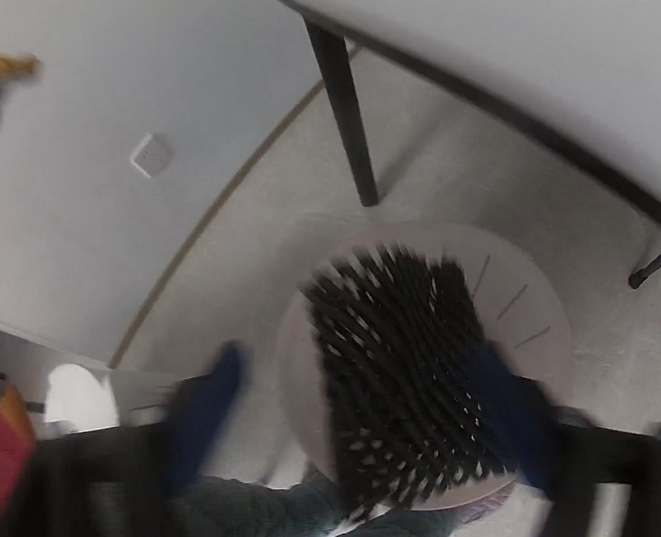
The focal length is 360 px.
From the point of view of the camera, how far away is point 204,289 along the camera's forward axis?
1.031 meters

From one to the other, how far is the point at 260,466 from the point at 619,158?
3.107 feet

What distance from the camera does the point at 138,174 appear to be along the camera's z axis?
2.750 feet

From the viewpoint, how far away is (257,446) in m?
0.821

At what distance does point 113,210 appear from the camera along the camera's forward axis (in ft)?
2.706

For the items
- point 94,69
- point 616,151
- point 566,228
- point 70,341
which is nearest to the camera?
point 616,151

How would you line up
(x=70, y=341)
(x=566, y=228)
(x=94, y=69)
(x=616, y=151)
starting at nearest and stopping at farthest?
1. (x=616, y=151)
2. (x=94, y=69)
3. (x=566, y=228)
4. (x=70, y=341)

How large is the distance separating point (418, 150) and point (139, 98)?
0.783 m

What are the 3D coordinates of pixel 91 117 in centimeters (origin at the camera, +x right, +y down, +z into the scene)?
(-57.3, -34.4, 64.5)

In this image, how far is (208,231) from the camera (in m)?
1.103

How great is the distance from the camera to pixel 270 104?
3.503 ft

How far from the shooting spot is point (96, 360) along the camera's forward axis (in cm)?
99.1

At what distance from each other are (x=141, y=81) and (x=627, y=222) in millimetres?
1308

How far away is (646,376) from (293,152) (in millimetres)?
1212

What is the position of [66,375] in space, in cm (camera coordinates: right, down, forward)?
(-50.9, 20.8, 51.9)

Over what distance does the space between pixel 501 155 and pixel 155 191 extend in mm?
988

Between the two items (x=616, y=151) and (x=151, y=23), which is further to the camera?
(x=151, y=23)

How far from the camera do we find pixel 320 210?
3.287ft

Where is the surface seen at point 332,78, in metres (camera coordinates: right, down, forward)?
(-0.002, -0.329, 0.557)

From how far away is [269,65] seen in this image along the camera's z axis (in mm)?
975

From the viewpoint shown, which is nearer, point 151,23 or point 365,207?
point 151,23

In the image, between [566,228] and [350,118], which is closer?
[350,118]

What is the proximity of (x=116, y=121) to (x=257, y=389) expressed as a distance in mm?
766
